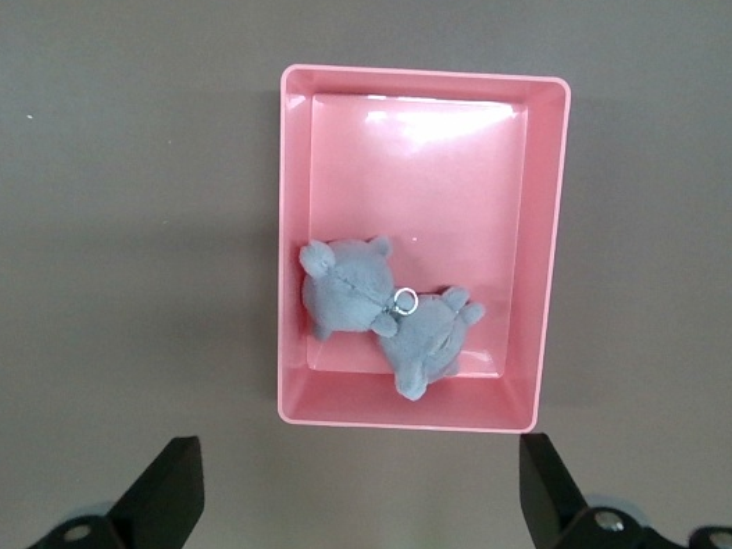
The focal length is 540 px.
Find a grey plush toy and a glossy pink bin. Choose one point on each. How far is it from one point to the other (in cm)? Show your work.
Grey plush toy: pixel (422, 353), depth ≈ 51.4 cm
Glossy pink bin: pixel (438, 161), depth ≈ 55.1 cm
Difference in the image plane ≈ 19.0 cm
Depth difference = 55.1 − 51.4 = 3.7 cm
Distance = √(difference in the image plane² + depth difference²) = √(19.0² + 3.7²) = 19.4 cm
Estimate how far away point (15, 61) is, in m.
0.534
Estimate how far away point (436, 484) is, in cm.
61.5
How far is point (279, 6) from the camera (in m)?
0.525
